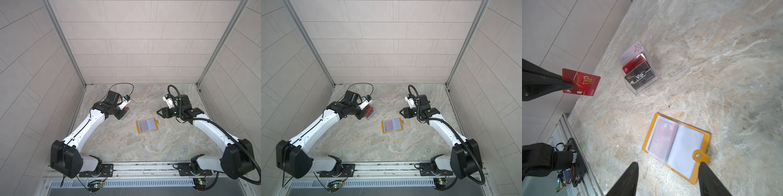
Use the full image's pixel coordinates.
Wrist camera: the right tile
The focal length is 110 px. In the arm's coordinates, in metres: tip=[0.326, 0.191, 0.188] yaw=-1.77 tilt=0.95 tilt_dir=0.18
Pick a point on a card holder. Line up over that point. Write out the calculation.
Card holder: pixel (704, 135)
Where the gripper would land: (702, 159)
Error right in the picture ~ 0.013 m
Error up in the picture ~ 0.045 m
Picture right, in the arm's axes = (cos(yaw), sin(yaw)) = (cos(-1.77), sin(-1.77)) = (-0.198, -0.980)
Picture up, in the arm's axes = (-sin(yaw), cos(yaw)) = (0.980, -0.198)
Move = error right * picture right + error up * picture up = 0.013 * (-0.198, -0.980) + 0.045 * (0.980, -0.198) = (0.042, -0.022) m
Goal = tip + move = (0.326, 0.191) + (0.042, -0.022) = (0.368, 0.169) m
Length of the move = sqrt(0.042**2 + (-0.022)**2) = 0.047 m
Lined up already (within 0.02 m)? 0.047 >= 0.02, so no
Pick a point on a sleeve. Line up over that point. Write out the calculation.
Sleeve: pixel (657, 149)
Where the gripper would land: (702, 159)
Error right in the picture ~ -0.106 m
Error up in the picture ~ 0.023 m
Picture right, in the arm's axes = (cos(yaw), sin(yaw)) = (cos(-1.77), sin(-1.77)) = (-0.198, -0.980)
Picture up, in the arm's axes = (-sin(yaw), cos(yaw)) = (0.980, -0.198)
Move = error right * picture right + error up * picture up = -0.106 * (-0.198, -0.980) + 0.023 * (0.980, -0.198) = (0.044, 0.099) m
Goal = tip + move = (0.326, 0.191) + (0.044, 0.099) = (0.370, 0.290) m
Length of the move = sqrt(0.044**2 + 0.099**2) = 0.108 m
Lined up already (within 0.02 m)? 0.108 >= 0.02, so no
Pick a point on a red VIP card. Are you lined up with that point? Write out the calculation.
Red VIP card: pixel (582, 83)
Where the gripper would land: (702, 159)
Error right in the picture ~ -0.178 m
Error up in the picture ~ 0.133 m
Picture right, in the arm's axes = (cos(yaw), sin(yaw)) = (cos(-1.77), sin(-1.77)) = (-0.198, -0.980)
Picture up, in the arm's axes = (-sin(yaw), cos(yaw)) = (0.980, -0.198)
Move = error right * picture right + error up * picture up = -0.178 * (-0.198, -0.980) + 0.133 * (0.980, -0.198) = (0.166, 0.148) m
Goal = tip + move = (0.326, 0.191) + (0.166, 0.148) = (0.492, 0.339) m
Length of the move = sqrt(0.166**2 + 0.148**2) = 0.222 m
Lined up (within 0.02 m)? 0.222 >= 0.02, so no
